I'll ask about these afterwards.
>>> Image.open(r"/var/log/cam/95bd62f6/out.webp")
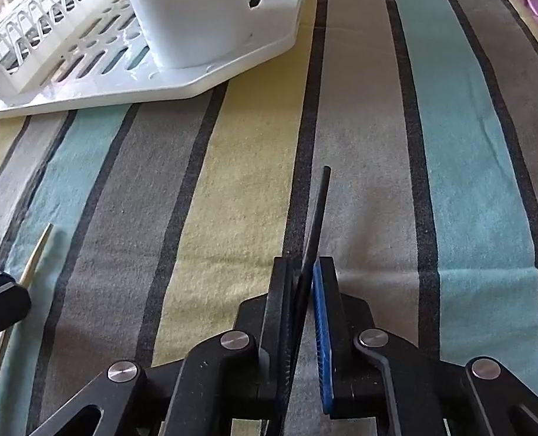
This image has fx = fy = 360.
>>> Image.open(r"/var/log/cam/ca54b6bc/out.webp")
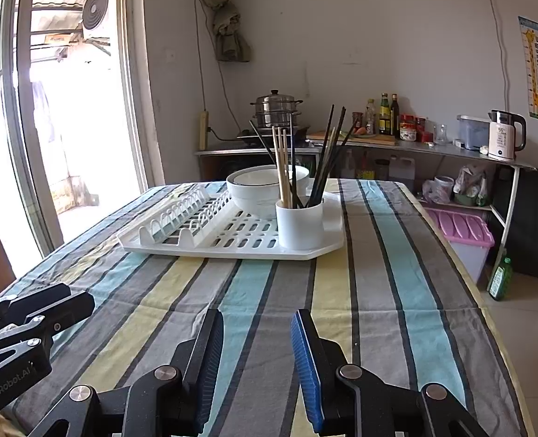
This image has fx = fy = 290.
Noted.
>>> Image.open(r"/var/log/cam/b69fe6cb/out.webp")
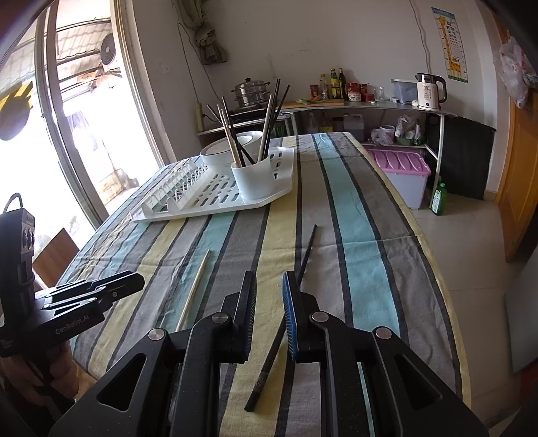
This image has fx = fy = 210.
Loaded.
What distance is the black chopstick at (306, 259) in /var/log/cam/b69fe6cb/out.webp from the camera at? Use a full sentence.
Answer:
The picture puts the black chopstick at (306, 259) in /var/log/cam/b69fe6cb/out.webp at a depth of 24.0 cm.
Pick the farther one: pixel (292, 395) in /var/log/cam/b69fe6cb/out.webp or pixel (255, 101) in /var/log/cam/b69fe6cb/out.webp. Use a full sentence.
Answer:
Depth comparison of pixel (292, 395) in /var/log/cam/b69fe6cb/out.webp and pixel (255, 101) in /var/log/cam/b69fe6cb/out.webp: the farther is pixel (255, 101) in /var/log/cam/b69fe6cb/out.webp.
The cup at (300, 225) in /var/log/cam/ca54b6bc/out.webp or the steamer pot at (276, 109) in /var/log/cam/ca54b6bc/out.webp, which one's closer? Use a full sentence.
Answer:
When the steamer pot at (276, 109) in /var/log/cam/ca54b6bc/out.webp and the cup at (300, 225) in /var/log/cam/ca54b6bc/out.webp are compared by distance to the camera, the closer is the cup.
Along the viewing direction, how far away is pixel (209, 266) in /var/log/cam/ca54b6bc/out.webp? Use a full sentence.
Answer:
In camera coordinates, pixel (209, 266) in /var/log/cam/ca54b6bc/out.webp has a depth of 39.8 cm.
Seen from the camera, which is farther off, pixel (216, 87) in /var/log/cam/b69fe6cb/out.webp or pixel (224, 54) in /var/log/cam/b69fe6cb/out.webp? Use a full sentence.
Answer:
In terms of distance to the camera, between pixel (216, 87) in /var/log/cam/b69fe6cb/out.webp and pixel (224, 54) in /var/log/cam/b69fe6cb/out.webp the larger belongs to pixel (216, 87) in /var/log/cam/b69fe6cb/out.webp.
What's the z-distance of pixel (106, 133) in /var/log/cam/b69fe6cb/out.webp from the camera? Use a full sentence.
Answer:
Pixel (106, 133) in /var/log/cam/b69fe6cb/out.webp lies at roughly 208.9 cm from the camera.
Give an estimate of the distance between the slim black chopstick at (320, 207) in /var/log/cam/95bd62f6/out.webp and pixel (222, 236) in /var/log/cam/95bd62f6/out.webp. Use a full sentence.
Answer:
The actual distance between the slim black chopstick at (320, 207) in /var/log/cam/95bd62f6/out.webp and pixel (222, 236) in /var/log/cam/95bd62f6/out.webp is close to 4.2 cm.
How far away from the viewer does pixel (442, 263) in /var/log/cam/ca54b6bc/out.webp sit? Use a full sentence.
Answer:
Pixel (442, 263) in /var/log/cam/ca54b6bc/out.webp sits 35.2 cm from the camera.
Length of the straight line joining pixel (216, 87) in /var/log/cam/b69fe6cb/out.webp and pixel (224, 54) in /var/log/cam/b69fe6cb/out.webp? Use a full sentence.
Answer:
The vector from pixel (216, 87) in /var/log/cam/b69fe6cb/out.webp to pixel (224, 54) in /var/log/cam/b69fe6cb/out.webp has a length of 34.5 cm.
